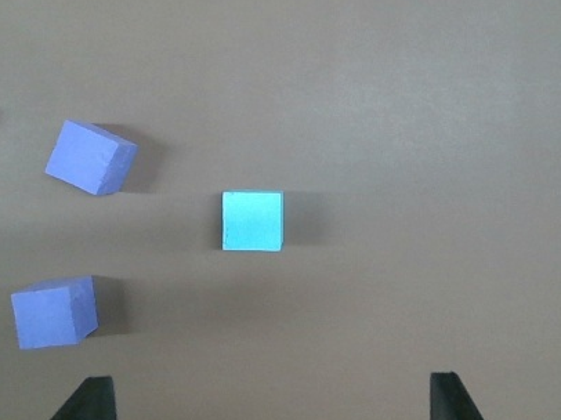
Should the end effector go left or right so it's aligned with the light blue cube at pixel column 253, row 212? Going by the photo, left.
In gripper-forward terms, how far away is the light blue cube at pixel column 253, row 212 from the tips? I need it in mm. 376 millimeters from the fingertips.
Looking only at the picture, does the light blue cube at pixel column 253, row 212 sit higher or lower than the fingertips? The light blue cube at pixel column 253, row 212 is higher in the picture.
